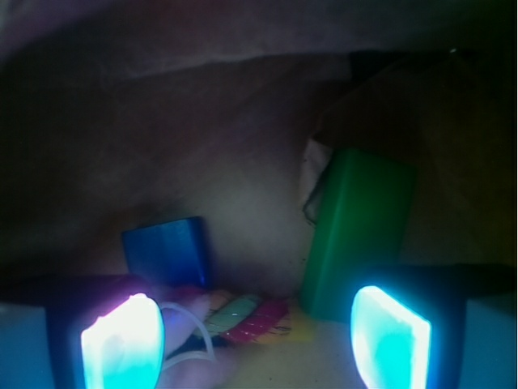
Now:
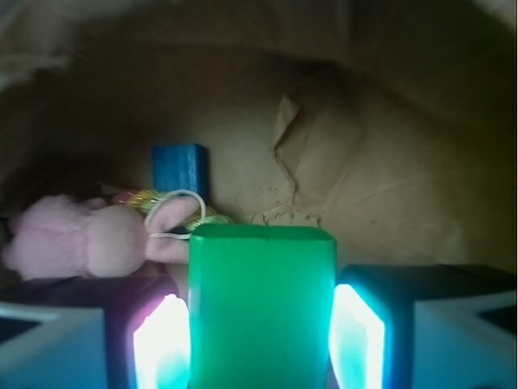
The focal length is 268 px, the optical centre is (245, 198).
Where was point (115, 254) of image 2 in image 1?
out of view
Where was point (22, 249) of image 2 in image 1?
out of view
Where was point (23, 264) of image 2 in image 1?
out of view
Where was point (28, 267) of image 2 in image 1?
out of view
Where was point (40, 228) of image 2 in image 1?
out of view
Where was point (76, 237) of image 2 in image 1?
out of view
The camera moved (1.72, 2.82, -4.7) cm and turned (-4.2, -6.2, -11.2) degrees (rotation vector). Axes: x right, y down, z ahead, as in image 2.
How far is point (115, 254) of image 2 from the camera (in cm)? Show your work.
In image 1: out of view, so can't triangulate
Depth by eye ≈ 11.5 cm
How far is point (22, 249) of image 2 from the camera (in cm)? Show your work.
In image 1: out of view, so can't triangulate
Depth by eye ≈ 11.0 cm
